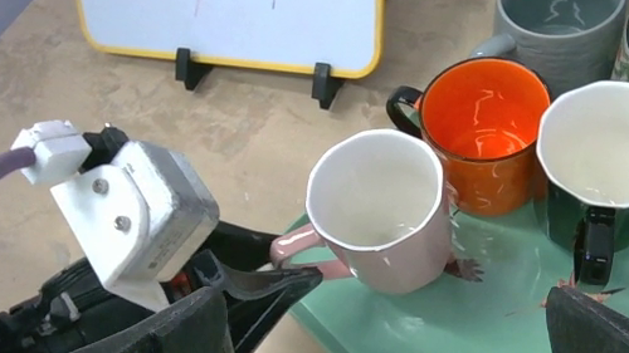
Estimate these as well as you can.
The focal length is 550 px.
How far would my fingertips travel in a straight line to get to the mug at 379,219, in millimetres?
209 millimetres away.

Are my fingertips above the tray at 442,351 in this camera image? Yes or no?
Yes.

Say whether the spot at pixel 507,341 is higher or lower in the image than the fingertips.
In the image, the spot at pixel 507,341 appears lower than the fingertips.

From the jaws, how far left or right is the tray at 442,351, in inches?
Maybe 1.5 inches right.

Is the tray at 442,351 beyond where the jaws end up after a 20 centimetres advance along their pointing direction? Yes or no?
No.

